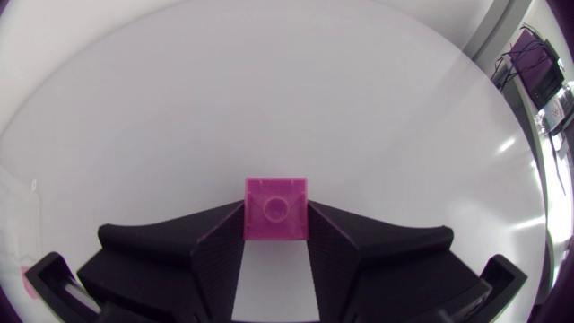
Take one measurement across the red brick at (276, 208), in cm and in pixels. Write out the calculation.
Physical span ~ 3.1 cm
Edges: (276, 178), (276, 240)
Span in the image = 240 - 178 = 62 px
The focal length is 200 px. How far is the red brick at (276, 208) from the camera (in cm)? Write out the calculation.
Depth = focal length * physical span / span in the image = 200 * 3.1 / 62 = 10.0 cm
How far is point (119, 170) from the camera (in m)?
0.127
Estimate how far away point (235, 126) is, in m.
0.145
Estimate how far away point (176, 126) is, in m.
0.144
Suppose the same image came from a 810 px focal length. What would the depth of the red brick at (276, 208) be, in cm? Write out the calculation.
Depth = focal length * physical span / span in the image = 810 * 3.1 / 62 = 40.5 cm
